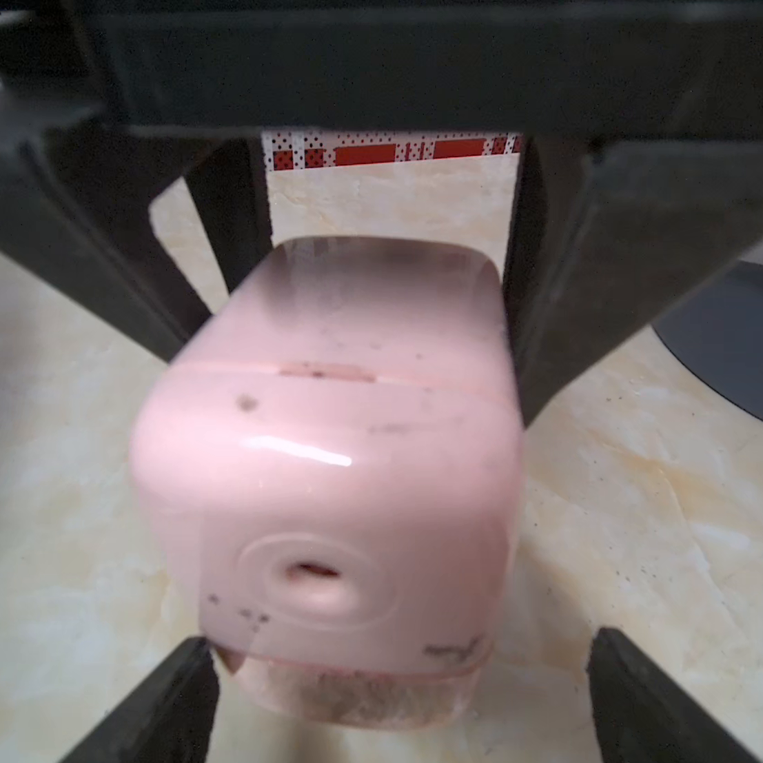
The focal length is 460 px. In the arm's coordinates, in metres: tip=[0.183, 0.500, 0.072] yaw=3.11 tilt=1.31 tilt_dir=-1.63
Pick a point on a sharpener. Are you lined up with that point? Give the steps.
Sharpener: at (333, 466)
Going straight down, the gripper lands at: (400, 671)
Offset right in the picture ≈ -0.015 m
Offset up in the picture ≈ -0.001 m
Picture right, in the arm's axes = (cos(yaw), sin(yaw)) = (cos(3.11), sin(3.11)) = (-1.000, 0.032)
Picture up, in the arm's axes = (-sin(yaw), cos(yaw)) = (-0.032, -1.000)
Move = offset right × picture right + offset up × picture up = -0.015 × (-1.000, 0.032) + (-0.001) × (-0.032, -1.000) = (0.015, 0.001) m
Goal = tip + move = (0.183, 0.500) + (0.015, 0.001) = (0.198, 0.501) m
Length of the move = √(0.015² + 0.001²) = 0.015 m
Lined up (within 0.02 m)? 0.015 < 0.02, so yes
